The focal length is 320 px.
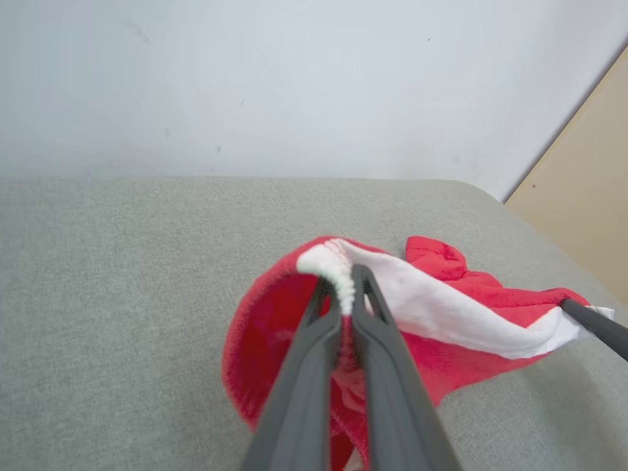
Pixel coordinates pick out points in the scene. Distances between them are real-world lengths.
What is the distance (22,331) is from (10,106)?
41.8 centimetres

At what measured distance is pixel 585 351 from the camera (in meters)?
0.33

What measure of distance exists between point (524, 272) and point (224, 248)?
0.40 meters

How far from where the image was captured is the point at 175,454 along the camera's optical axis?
0.16 meters

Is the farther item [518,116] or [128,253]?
[518,116]

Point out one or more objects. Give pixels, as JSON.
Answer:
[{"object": "white hem", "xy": [331, 267]}]

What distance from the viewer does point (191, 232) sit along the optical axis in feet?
0.94

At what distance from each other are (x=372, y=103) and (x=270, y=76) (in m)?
0.25

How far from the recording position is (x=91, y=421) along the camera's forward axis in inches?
6.45

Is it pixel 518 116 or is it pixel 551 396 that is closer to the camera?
pixel 551 396

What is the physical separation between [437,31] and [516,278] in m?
0.56

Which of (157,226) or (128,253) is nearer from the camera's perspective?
(128,253)

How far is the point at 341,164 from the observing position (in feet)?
2.66

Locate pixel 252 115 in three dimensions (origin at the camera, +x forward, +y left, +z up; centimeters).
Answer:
(61.1, 11.6, 22.6)

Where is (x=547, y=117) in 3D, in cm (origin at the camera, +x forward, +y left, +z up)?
(109.2, -84.4, 42.9)

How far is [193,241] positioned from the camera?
279mm

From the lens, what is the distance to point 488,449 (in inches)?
8.57

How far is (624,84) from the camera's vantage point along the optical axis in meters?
0.89
